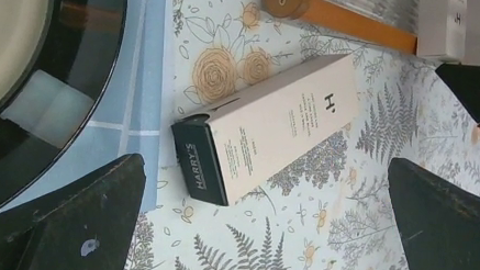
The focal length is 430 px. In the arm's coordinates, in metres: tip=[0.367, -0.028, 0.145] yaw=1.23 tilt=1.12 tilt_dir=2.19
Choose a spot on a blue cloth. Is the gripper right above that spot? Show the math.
Blue cloth: at (125, 123)
Where the gripper would land: (98, 140)
Offset right in the image ≈ 0.014 m
Offset up in the image ≈ 0.008 m
Image right, in the arm's axes = (cos(yaw), sin(yaw)) = (cos(1.23), sin(1.23)) = (0.334, 0.942)
Image up, in the arm's axes = (-sin(yaw), cos(yaw)) = (-0.942, 0.334)
Move = offset right × image right + offset up × image up = 0.014 × (0.334, 0.942) + 0.008 × (-0.942, 0.334) = (-0.003, 0.016) m
New position = tip + move = (0.367, -0.028) + (-0.003, 0.016) = (0.364, -0.012) m
Distance to move = √((-0.003)² + 0.016²) = 0.016 m
Lined up (within 0.02 m)? 0.016 < 0.02, so yes
